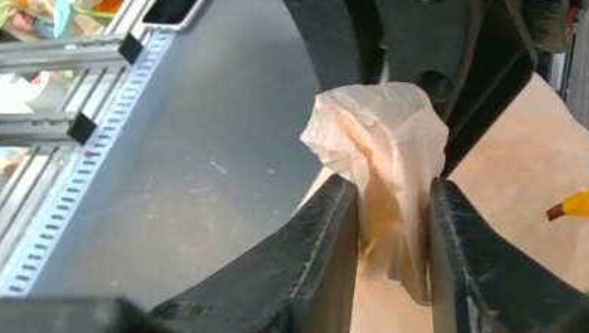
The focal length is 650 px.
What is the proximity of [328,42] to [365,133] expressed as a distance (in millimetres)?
33

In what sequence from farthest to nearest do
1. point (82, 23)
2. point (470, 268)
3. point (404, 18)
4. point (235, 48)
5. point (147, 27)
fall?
point (82, 23) → point (147, 27) → point (235, 48) → point (404, 18) → point (470, 268)

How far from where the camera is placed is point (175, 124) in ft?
2.307

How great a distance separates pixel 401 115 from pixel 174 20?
711mm

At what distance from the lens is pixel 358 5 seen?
0.138 metres

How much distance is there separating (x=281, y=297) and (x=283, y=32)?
0.646 meters

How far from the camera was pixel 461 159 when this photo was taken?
187 mm

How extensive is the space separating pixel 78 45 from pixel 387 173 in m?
0.768

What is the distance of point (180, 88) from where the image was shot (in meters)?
0.734

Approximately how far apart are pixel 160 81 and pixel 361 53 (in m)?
0.632

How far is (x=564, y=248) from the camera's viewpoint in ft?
0.589

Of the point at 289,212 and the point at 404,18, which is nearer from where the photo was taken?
the point at 404,18

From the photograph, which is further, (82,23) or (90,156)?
(82,23)

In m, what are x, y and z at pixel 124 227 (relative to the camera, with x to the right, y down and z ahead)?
(-0.157, 0.056, 0.653)

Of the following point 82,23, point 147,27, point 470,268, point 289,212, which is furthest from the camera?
point 82,23

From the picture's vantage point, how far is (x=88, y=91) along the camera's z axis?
2.649 ft

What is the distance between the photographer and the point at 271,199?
586 mm

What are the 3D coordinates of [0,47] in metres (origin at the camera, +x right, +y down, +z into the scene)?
(-0.384, -0.161, 0.919)

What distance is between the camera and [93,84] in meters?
0.814

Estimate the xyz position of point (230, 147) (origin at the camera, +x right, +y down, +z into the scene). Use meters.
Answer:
(-0.059, -0.020, 0.646)

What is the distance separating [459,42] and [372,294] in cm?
6.1

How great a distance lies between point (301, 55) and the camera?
67.3cm

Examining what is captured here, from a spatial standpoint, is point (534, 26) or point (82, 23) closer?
point (534, 26)
